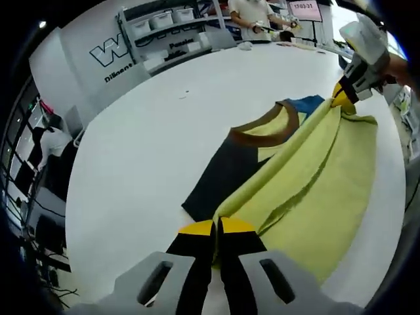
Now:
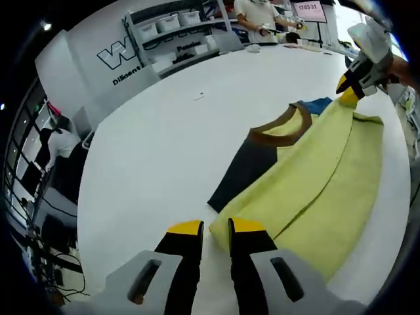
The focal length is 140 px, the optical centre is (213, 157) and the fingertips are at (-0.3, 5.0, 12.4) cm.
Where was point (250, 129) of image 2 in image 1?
[230, 128]
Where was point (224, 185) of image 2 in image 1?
[201, 187]
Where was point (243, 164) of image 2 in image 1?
[222, 165]
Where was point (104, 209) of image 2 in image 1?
[93, 209]
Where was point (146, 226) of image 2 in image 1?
[130, 227]
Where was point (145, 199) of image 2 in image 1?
[129, 199]
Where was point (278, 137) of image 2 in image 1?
[260, 137]
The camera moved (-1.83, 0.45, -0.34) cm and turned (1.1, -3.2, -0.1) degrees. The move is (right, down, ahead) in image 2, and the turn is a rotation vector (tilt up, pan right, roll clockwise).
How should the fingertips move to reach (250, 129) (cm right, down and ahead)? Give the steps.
Match in image 1: (230, 128)
Lens distortion: small
Corrected for the turn = (230, 128) rotated by (-1.1, 3.2, 0.1) degrees = (238, 131)
Shift in x = 238 - 250 = -12 px
Pixels from centre = 238 - 213 = 25 px
Depth = (focal length × move right - pixels from centre × move ahead) / shift = (140 × (-1.83) - 25 × (-0.34)) / (-12) = (-256.2 - (-8.5)) / (-12) = -247.7 / (-12) = 20.6 cm
Right of the camera ≈ 5.7 cm
Down from the camera ≈ -4.3 cm
Offset = (right, down, depth) - fingertips = (5.7, -4.3, 20.6) - (-0.3, 5.0, 12.4) = (6.0, -9.3, 8.2) cm
Is that point where the fingertips would close? no
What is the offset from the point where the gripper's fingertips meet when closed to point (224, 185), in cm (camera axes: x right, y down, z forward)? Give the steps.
Match in image 1: (201, 187)
Lens distortion: too large to triangulate
Depth ≈ 16.7 cm
Right of the camera = (x - centre x) × depth / focal length = (224 - 213) × 16.7 / 140 = 1.3 cm
Down from the camera = (y - centre y) × depth / focal length = (185 - 157) × 16.7 / 140 = 3.3 cm
Offset = (right, down, depth) - fingertips = (1.3, 3.3, 16.7) - (-0.3, 5.0, 12.4) = (1.6, -1.7, 4.3) cm
Is that point where the fingertips would close? no
